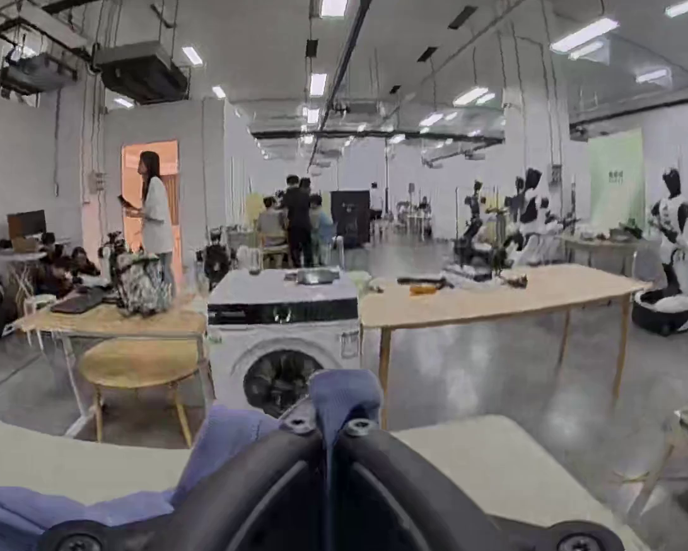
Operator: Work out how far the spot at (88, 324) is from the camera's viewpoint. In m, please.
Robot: Around 1.28 m
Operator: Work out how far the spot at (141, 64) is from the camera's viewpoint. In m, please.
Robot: Around 3.91 m
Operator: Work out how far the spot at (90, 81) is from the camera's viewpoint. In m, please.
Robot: Around 4.43 m
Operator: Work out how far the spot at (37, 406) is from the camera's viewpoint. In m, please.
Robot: Around 1.65 m
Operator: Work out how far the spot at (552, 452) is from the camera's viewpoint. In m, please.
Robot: Around 1.48 m
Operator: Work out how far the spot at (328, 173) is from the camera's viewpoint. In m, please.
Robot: Around 8.28 m
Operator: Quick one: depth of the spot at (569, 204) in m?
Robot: Around 5.70 m
